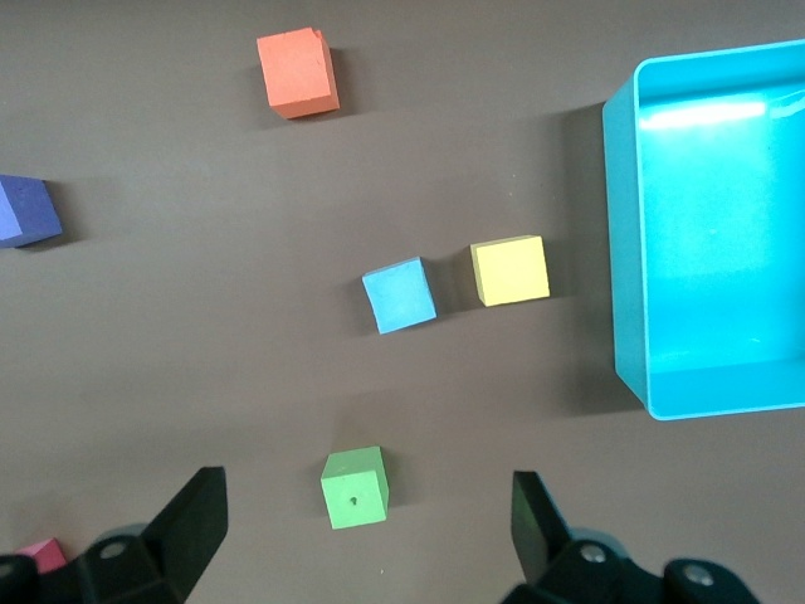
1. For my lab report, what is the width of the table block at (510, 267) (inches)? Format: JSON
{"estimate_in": 2.6}
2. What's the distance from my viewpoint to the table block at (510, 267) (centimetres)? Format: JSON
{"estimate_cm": 47.6}
